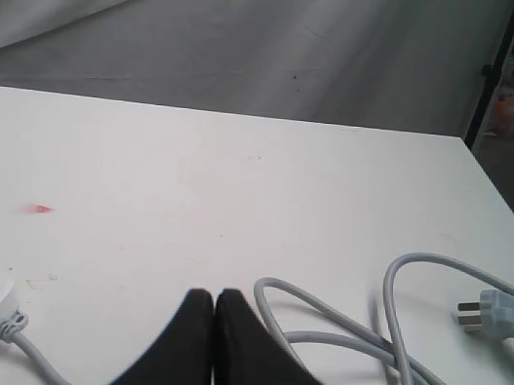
- Would the plug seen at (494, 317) be in the half of this photo touching the neighbouring image if the neighbour went on the right?
- Yes.
- If the gripper is at the image centre, which way, left or right, must it move in the image to reach the plug?
- Right.
